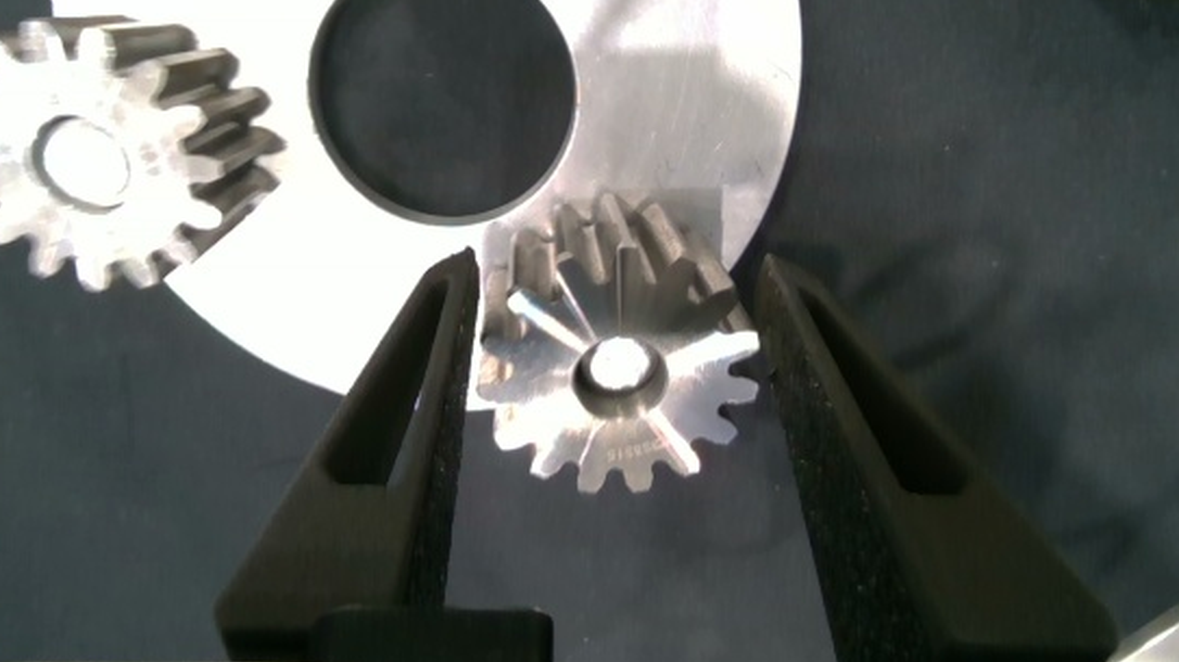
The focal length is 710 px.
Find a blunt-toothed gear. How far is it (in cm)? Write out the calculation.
Pixel: (111, 146)
Opposite edges: (104, 18), (104, 287)
Apparent span = 287 - 18 = 269 px
Actual span ≈ 4.2 cm
Distance = focal length × actual span / apparent span = 710 × 4.2 / 269 = 11.1 cm
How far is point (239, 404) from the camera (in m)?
0.166
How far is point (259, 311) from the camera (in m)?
0.149
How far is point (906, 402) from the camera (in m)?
0.091
